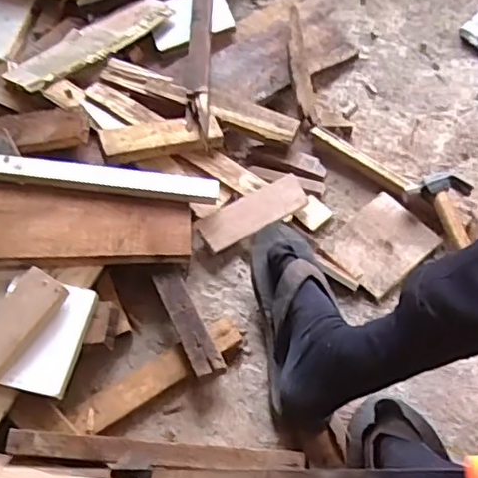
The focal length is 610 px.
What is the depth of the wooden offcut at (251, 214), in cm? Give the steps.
Edges: (201, 240), (302, 188)
Actual size ≈ 15.9 cm
Apparent size = √((302 − 201)² + (240 − 188)²) = 114 px
Depth = focal length × actual size ÷ apparent size = 610 × 15.9 ÷ 114 = 85.1 cm
